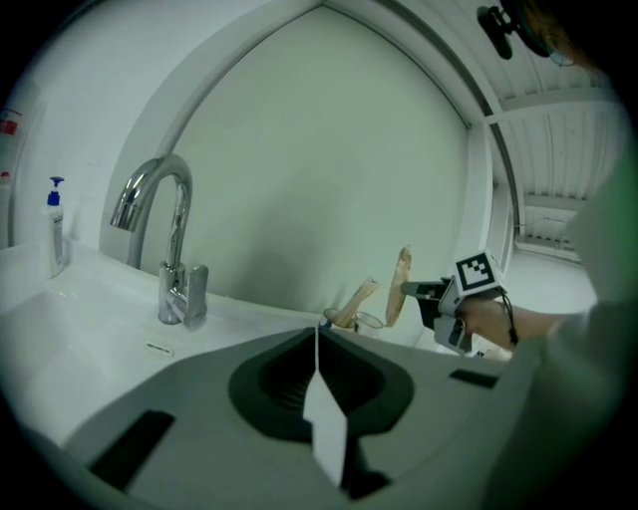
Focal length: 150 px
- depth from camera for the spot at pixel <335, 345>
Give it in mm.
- about 83 millimeters
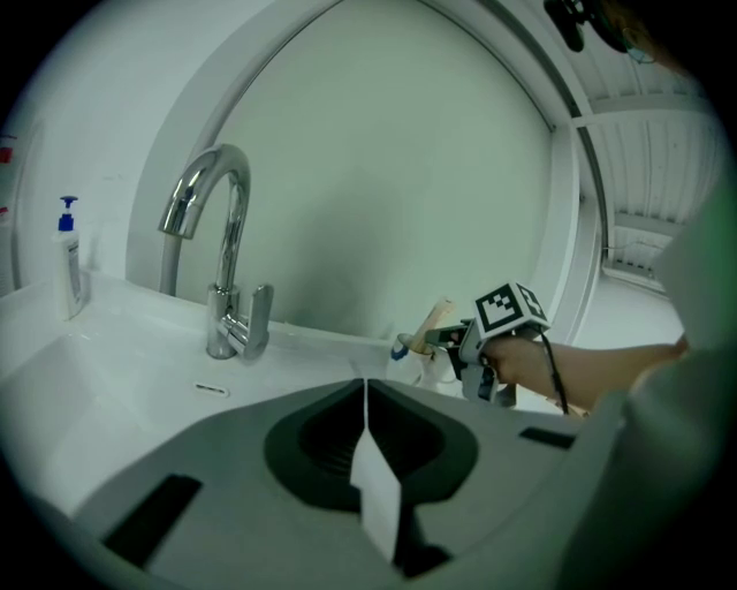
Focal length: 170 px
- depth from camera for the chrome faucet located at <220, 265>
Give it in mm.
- about 175 millimeters
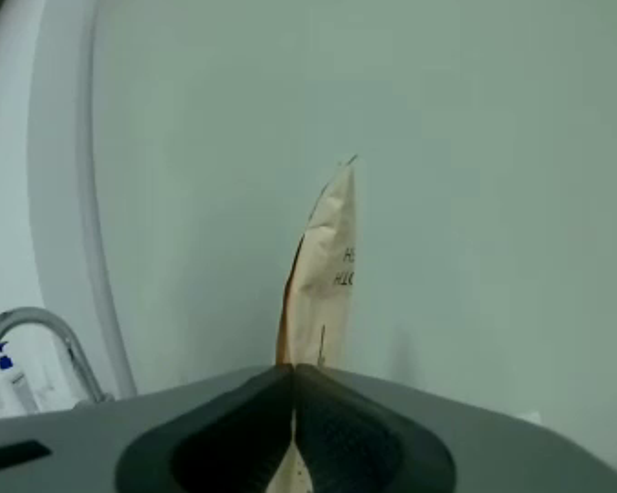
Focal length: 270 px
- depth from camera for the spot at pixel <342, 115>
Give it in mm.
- about 360 millimeters
